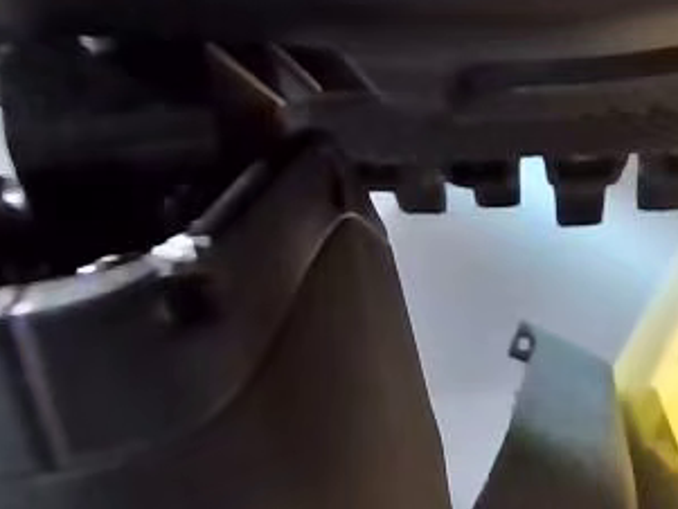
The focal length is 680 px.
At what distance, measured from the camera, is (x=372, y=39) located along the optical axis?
0.062m

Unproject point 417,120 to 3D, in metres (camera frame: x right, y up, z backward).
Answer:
(0.009, 0.015, -0.076)

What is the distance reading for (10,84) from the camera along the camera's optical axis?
7.0 centimetres

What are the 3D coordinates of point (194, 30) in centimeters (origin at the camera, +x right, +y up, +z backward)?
(-1.3, 2.0, -6.6)

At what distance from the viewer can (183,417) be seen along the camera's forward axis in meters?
0.057

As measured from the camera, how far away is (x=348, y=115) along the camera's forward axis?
2.99 inches

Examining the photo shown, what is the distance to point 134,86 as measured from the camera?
0.068 metres

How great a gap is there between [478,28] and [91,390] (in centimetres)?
4.2

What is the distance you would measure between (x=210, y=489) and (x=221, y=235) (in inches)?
0.83

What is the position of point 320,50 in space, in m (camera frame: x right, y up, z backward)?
(-0.001, 0.019, -0.067)

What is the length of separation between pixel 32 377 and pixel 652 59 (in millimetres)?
58

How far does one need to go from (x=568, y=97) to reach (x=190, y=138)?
0.123ft

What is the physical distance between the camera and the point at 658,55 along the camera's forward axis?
0.059 metres

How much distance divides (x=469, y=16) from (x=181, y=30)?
27mm

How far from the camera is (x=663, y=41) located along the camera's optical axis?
5.7 centimetres

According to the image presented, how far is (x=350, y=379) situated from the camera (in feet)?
0.226

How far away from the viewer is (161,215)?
71 mm

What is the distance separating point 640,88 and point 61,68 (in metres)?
0.056
